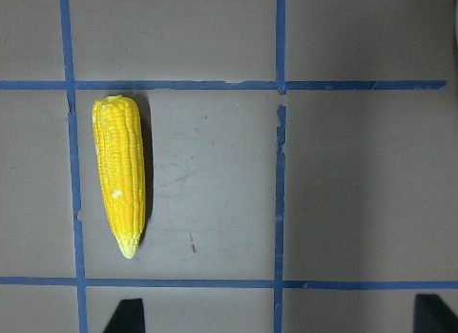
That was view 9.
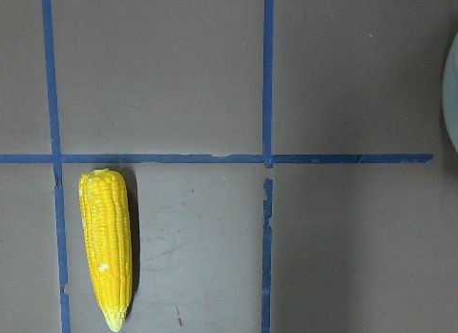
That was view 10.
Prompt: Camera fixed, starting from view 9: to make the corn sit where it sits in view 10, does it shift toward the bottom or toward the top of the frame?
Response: Toward the bottom.

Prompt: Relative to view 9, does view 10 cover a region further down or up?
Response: Up.

